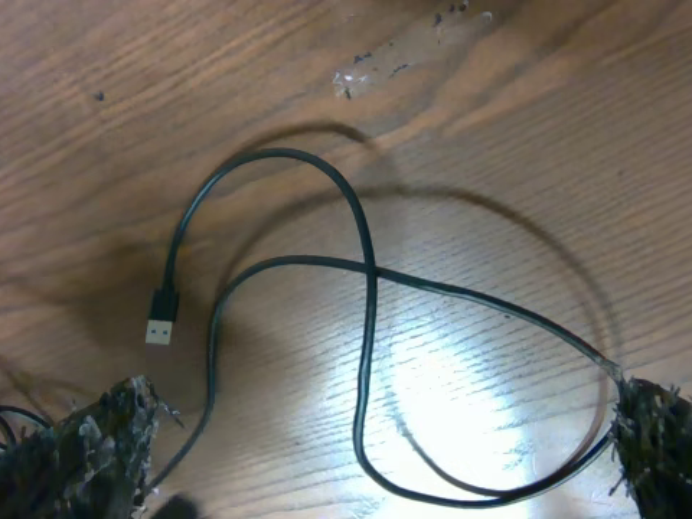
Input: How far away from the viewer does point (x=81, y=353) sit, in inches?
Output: Somewhere near 11.8 in.
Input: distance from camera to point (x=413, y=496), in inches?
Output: Roughly 10.9 in.
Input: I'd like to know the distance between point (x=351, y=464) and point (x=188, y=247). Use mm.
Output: Straight line: 160 mm.
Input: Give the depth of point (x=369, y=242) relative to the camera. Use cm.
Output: 24.9 cm, roughly.
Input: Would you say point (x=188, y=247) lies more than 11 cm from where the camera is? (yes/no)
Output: yes
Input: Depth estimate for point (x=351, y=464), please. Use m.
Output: About 0.281 m.
